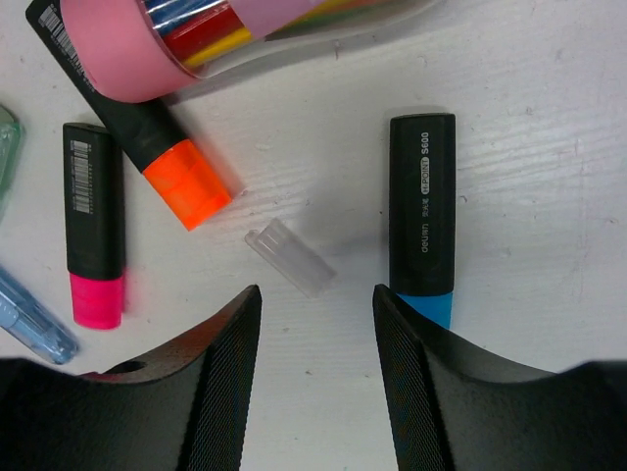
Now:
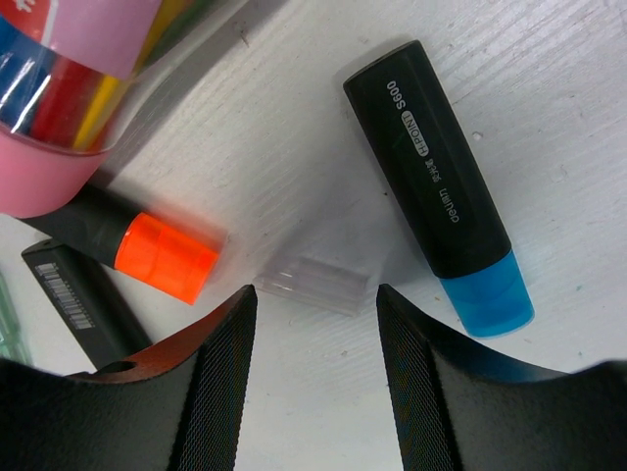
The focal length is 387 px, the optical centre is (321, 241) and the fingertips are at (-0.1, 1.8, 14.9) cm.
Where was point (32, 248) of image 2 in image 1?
[77, 124]
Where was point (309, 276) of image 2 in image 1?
[292, 250]
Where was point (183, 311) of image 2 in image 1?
[171, 234]
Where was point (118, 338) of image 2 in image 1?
[105, 233]
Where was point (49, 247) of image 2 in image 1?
[93, 130]
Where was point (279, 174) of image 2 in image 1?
[310, 161]
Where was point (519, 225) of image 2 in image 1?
[463, 279]
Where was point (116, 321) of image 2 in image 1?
[111, 218]
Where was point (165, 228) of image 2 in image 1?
[201, 160]
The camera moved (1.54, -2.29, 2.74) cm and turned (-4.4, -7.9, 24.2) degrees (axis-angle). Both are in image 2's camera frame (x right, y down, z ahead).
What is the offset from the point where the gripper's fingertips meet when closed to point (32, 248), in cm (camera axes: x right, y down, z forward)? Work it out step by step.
Same point in image 1: (77, 124)
Lens distortion: small
Without the rotation = (77, 124) rotated by (4.4, 7.9, -24.2) degrees = (112, 196)
Shift in x = 112 - 32 = 80 px
Pixels from centre = 112 - 321 = -209 px
Depth = (focal length * move right - pixels from centre * move ahead) / shift = (387 * 1.54 - (-209) * 2.74) / 80 = (595.98 - (-572.66)) / 80 = 1168.64 / 80 = 14.6 cm
Right of the camera ≈ -11.1 cm
Down from the camera ≈ 0.3 cm
Offset = (right, down, depth) - fingertips = (-11.1, 0.3, 14.6) - (-0.1, 1.8, 14.9) = (-11.0, -1.5, -0.3) cm
Between the fingers? no
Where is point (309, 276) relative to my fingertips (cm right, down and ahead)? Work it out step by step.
Same point in image 1: (292, 250)
Lens distortion: small
Without the rotation = (292, 250) rotated by (4.4, 7.9, -24.2) degrees = (344, 221)
Shift in y = 221 - 276 = -55 px
Pixels from centre = 221 - 241 = -20 px
Depth = (focal length * move down - pixels from centre * move ahead) / shift = (387 * (-2.29) - (-20) * 2.74) / (-55) = (-886.23 - (-54.8)) / (-55) = -831.43 / (-55) = 15.1 cm
Right of the camera = (x - centre x) * depth / focal length = (309 - 321) * 15.1 / 387 = -0.5 cm
Down from the camera = (y - centre y) * depth / focal length = (276 - 241) * 15.1 / 387 = 1.4 cm
Offset = (right, down, depth) - fingertips = (-0.5, 1.4, 15.1) - (-0.1, 1.8, 14.9) = (-0.4, -0.4, 0.2) cm
Between the fingers? yes
